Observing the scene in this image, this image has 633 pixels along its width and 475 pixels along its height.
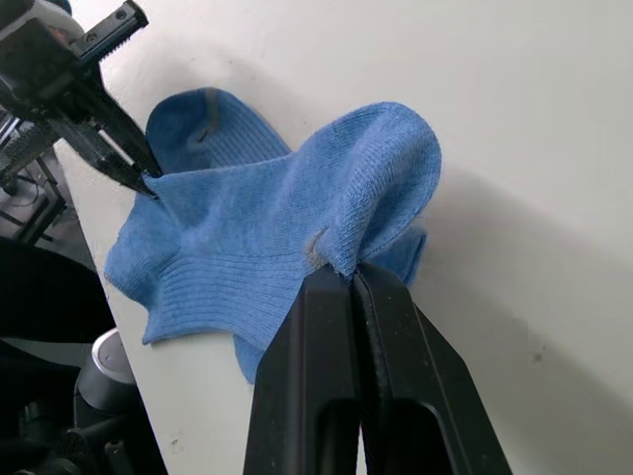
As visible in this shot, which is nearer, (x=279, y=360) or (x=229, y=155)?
(x=279, y=360)

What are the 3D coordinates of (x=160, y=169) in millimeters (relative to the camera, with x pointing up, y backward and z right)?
(41, -246, -95)

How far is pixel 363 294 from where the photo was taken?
0.08 meters

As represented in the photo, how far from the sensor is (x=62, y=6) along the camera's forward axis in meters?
0.25

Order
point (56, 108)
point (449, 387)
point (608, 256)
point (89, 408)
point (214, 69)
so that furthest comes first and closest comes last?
point (89, 408), point (214, 69), point (56, 108), point (608, 256), point (449, 387)

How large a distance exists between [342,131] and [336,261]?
0.05 m

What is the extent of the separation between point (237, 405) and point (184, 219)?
97 mm

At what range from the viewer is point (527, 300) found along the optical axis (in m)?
0.14

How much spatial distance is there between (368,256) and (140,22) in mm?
195

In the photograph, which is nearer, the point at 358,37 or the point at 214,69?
the point at 358,37

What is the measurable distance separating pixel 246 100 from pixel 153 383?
0.581ft

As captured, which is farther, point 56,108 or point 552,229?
point 56,108

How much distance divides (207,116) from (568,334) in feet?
0.73

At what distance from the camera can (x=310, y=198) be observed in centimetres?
14.1

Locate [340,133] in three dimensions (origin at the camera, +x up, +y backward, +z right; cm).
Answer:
(3.1, -12.0, 0.7)

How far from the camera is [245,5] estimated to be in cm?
29.7

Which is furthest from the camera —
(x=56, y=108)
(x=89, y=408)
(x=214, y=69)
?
(x=89, y=408)

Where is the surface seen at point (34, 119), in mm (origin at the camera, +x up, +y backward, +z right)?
(65, -218, -155)

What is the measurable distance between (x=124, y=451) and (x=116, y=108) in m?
0.25

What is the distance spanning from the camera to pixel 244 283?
0.18 metres

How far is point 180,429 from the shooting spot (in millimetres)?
202

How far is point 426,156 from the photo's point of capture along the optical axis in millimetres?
98

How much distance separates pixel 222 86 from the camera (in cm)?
27.4
